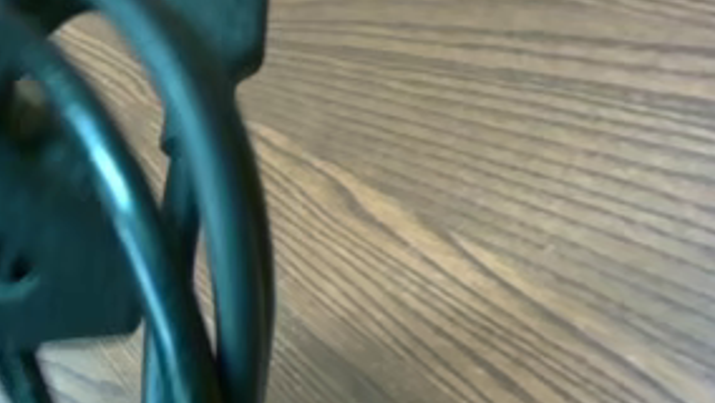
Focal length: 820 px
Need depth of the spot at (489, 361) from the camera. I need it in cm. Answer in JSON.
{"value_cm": 33.6}
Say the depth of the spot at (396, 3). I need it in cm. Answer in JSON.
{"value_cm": 45.5}
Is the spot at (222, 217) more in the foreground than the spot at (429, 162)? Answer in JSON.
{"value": true}
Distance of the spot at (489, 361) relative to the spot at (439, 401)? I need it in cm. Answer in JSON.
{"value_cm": 2.6}
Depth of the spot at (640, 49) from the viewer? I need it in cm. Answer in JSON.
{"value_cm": 36.6}
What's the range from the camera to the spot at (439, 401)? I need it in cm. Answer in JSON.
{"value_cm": 33.9}
